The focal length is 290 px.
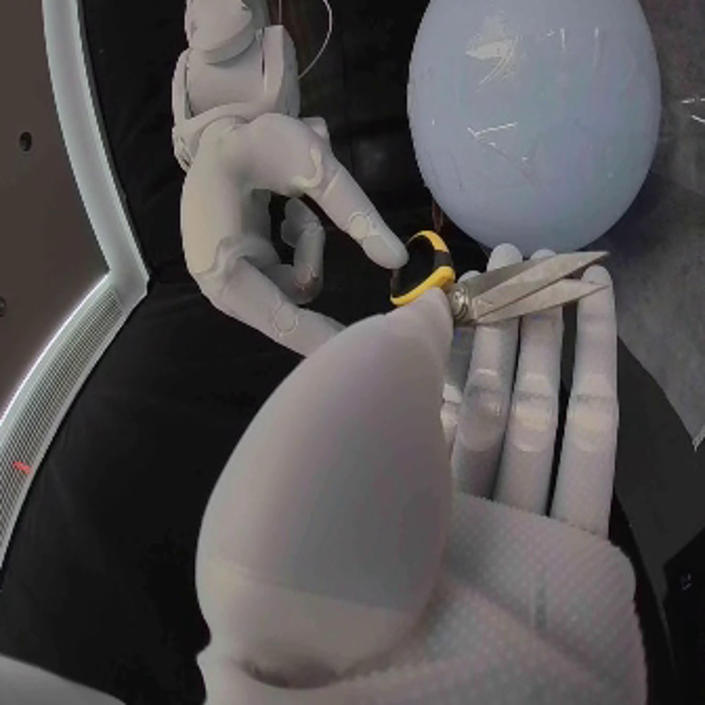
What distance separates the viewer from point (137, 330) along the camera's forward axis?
3.934 feet

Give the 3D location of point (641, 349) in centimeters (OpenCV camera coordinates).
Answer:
(22.9, -0.1, 15.3)

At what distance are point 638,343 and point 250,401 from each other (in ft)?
2.725

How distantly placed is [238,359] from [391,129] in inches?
37.82

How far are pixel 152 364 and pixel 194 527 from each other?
2.216 ft

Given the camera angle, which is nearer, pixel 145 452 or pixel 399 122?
pixel 145 452

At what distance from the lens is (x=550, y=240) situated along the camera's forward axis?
0.465ft

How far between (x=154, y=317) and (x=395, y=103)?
136.7cm

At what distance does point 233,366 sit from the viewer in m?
0.904

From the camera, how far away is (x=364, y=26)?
83.9 cm

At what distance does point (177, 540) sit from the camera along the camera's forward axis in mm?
554

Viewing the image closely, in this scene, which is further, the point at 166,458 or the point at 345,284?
the point at 345,284

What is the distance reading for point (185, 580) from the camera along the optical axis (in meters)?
0.494

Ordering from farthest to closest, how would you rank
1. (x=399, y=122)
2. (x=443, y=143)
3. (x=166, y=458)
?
(x=399, y=122), (x=166, y=458), (x=443, y=143)

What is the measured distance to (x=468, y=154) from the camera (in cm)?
13.3

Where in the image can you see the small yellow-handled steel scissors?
[508, 284]

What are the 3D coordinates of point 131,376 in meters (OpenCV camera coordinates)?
(-0.911, 0.082, 0.983)

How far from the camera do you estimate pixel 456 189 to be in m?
0.157
